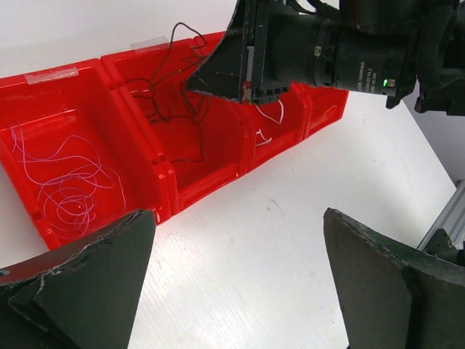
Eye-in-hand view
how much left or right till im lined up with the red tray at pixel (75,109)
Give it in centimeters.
left 19.2 centimetres

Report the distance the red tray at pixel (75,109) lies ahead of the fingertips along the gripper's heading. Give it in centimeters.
21.3 centimetres

